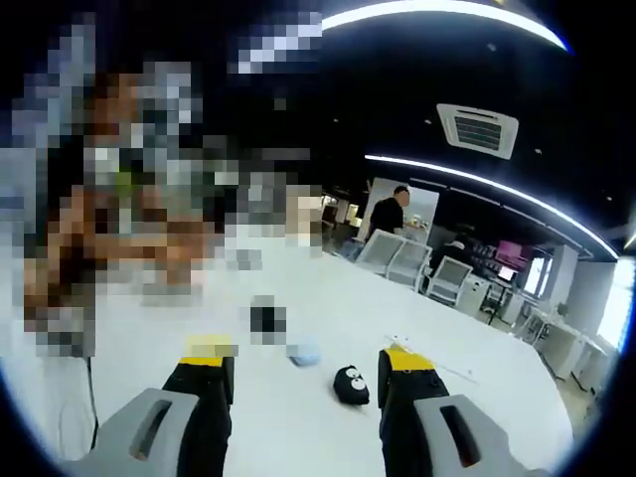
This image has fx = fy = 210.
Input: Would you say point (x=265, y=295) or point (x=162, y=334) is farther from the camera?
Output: point (x=265, y=295)
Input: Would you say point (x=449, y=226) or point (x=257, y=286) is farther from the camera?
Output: point (x=449, y=226)
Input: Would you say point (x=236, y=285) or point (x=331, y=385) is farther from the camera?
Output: point (x=236, y=285)
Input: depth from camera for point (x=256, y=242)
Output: 43.5 inches
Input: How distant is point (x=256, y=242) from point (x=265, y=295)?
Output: 24.2 inches
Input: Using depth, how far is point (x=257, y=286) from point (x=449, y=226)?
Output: 211.1 inches
